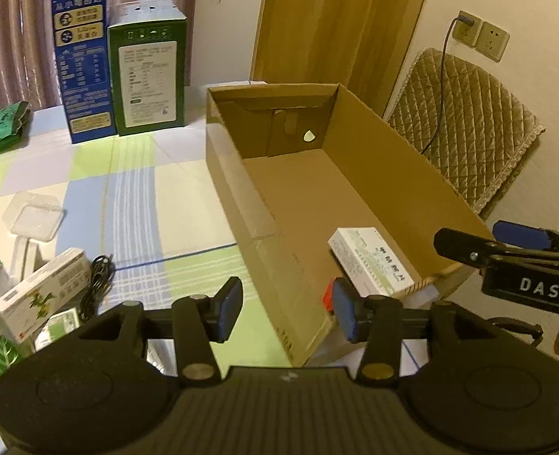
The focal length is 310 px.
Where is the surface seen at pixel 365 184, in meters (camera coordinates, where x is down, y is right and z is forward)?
(-0.065, 0.130, 0.445)

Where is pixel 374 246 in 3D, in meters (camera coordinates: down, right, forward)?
(0.023, 0.115, 0.358)

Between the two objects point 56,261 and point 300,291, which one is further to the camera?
point 56,261

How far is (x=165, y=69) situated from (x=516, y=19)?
0.79 meters

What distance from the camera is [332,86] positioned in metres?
0.43

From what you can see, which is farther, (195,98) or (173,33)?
(195,98)

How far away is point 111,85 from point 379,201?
0.46 meters

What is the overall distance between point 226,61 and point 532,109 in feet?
2.80

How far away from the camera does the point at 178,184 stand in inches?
16.57

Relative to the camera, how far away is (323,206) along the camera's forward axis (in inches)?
17.20

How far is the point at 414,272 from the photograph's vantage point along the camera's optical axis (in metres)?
0.38

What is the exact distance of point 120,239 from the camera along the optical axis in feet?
1.13

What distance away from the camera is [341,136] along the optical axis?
0.47 m

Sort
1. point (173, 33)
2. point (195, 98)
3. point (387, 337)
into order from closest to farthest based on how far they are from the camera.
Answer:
point (387, 337), point (173, 33), point (195, 98)

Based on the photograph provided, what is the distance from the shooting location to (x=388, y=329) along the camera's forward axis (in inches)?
3.16

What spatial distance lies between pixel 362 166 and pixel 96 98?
445 mm

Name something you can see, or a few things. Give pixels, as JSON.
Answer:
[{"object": "black coiled cable", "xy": [97, 284]}]

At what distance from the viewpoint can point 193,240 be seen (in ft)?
1.19
